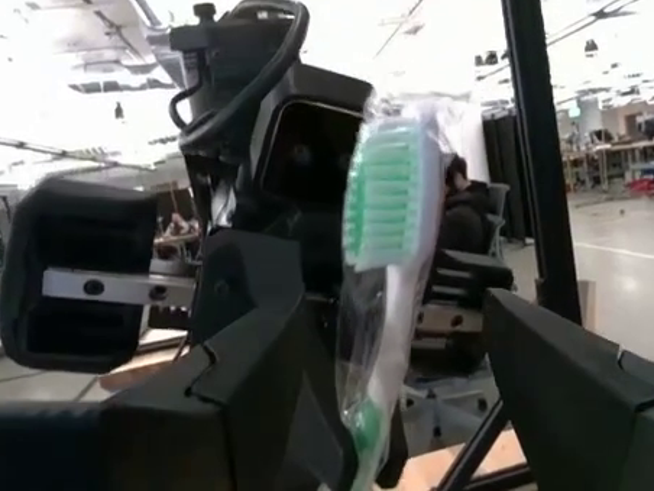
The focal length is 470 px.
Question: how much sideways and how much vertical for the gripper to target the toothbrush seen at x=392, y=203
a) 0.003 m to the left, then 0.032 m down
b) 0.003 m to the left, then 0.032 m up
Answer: b

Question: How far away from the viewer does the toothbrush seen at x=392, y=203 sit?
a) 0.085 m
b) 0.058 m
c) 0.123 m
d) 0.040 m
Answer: a

